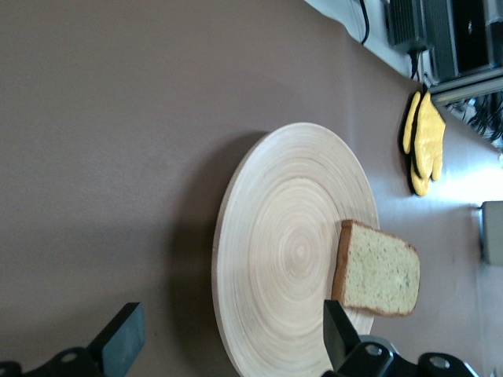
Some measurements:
Left or right of the gripper: the bread at (376, 279)?
Answer: right
Lateral offset direction of the plate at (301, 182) relative to the TCP: left or right?
Answer: right
What's the distance to the plate from the camera position?
Answer: approximately 36.8 centimeters
up or down in the picture so the gripper points at the plate
Answer: up
